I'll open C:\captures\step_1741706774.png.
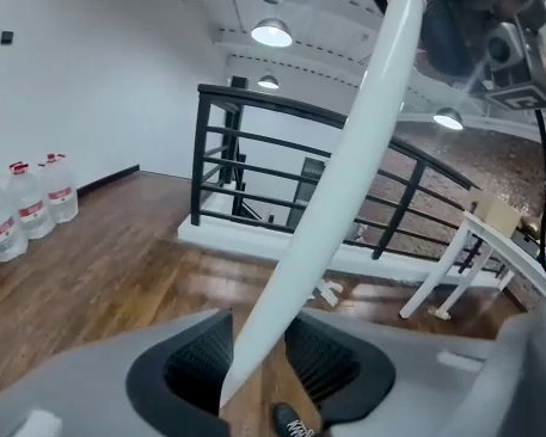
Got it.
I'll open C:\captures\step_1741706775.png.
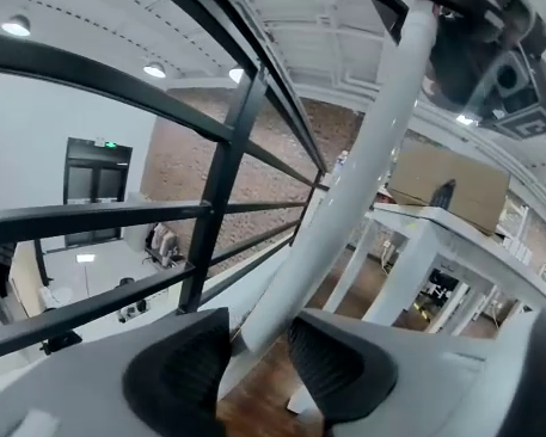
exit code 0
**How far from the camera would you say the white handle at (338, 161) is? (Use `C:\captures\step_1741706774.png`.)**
Approx. 10.0 centimeters

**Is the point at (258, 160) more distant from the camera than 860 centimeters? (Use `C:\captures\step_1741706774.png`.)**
No

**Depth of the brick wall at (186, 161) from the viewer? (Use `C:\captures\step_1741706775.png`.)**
Approx. 429.4 centimeters

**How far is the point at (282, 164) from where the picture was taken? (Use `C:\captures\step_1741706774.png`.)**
Approx. 601.0 centimeters

